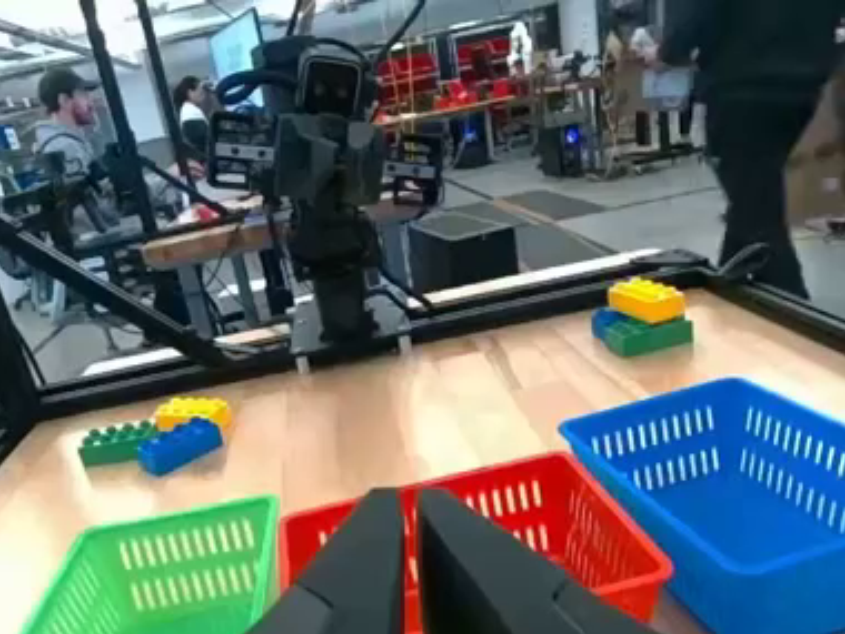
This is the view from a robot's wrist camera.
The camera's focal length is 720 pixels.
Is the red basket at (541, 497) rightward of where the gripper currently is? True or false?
true
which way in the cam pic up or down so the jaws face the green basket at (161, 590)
down
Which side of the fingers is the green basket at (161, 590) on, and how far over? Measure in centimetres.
11.4 to the left
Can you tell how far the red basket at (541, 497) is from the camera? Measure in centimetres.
36.9
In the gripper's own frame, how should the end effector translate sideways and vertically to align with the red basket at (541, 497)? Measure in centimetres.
8.8 to the right / 12.4 down
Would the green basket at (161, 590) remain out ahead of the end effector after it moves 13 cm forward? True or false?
true
